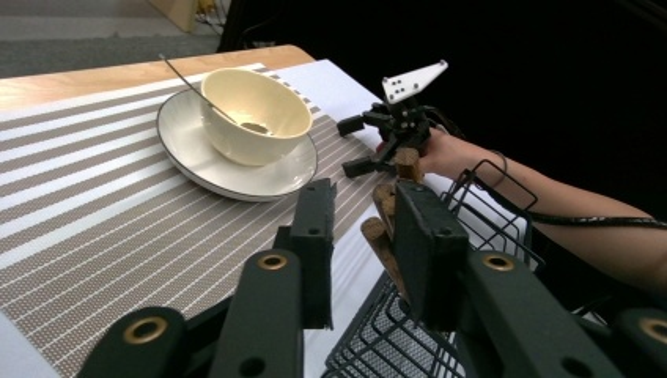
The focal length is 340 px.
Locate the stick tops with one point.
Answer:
(390,213)

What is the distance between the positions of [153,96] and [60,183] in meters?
0.161

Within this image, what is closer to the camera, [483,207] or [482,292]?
[482,292]

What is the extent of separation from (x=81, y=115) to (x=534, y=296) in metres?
0.411

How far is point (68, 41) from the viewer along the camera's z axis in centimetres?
140.4

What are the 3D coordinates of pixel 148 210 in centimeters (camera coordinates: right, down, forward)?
(-16.4, 1.9, 30.2)

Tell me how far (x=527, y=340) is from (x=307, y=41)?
1.666 m

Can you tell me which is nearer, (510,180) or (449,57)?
(510,180)

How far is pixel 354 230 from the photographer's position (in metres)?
0.402

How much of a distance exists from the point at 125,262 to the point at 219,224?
0.278 feet

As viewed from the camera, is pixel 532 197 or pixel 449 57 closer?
pixel 532 197

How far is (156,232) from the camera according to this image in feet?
0.954

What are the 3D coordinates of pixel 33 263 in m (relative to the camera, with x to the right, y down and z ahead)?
(-0.208, 0.052, 0.235)

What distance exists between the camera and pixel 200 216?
0.322 metres

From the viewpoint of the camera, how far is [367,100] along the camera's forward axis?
0.665 meters

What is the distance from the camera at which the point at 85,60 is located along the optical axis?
1.376 meters

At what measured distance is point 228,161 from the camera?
0.375m

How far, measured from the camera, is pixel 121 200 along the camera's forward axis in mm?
297
